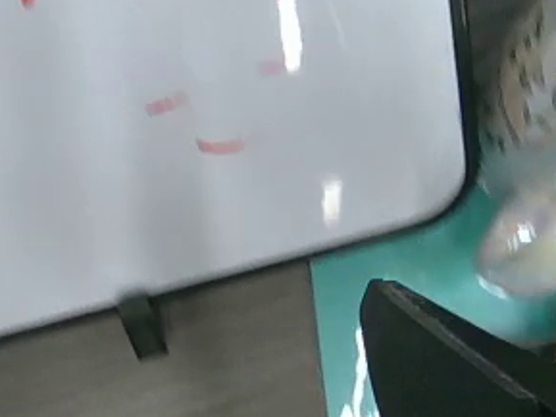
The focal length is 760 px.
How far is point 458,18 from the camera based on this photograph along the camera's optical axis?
0.269 meters

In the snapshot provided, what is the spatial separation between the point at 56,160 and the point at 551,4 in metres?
0.167

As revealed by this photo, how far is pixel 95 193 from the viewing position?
0.890ft

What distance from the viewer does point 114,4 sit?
9.48 inches

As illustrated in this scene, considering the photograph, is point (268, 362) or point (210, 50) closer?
point (210, 50)

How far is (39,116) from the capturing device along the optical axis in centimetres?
25.3

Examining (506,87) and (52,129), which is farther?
(506,87)

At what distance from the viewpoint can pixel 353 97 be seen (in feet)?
0.899

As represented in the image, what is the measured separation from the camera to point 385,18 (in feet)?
0.862

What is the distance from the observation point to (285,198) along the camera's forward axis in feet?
0.947

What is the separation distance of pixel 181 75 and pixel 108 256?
3.03 inches

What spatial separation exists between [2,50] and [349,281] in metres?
0.174

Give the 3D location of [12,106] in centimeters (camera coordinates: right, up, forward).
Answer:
(-9.1, 3.5, 24.9)

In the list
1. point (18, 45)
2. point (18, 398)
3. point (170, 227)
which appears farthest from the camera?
point (18, 398)

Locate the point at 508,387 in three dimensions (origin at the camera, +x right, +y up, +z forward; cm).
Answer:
(2.7, -2.1, 9.4)

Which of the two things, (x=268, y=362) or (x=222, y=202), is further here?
(x=268, y=362)

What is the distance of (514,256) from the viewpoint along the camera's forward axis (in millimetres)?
254

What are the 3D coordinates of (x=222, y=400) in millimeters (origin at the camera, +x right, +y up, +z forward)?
(-24, -82, 323)

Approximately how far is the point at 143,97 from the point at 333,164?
2.97 inches

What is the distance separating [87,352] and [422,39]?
0.612 feet

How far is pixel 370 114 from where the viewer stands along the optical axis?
10.98 inches

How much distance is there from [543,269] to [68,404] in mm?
197

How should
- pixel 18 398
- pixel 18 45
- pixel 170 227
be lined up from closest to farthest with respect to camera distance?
pixel 18 45
pixel 170 227
pixel 18 398
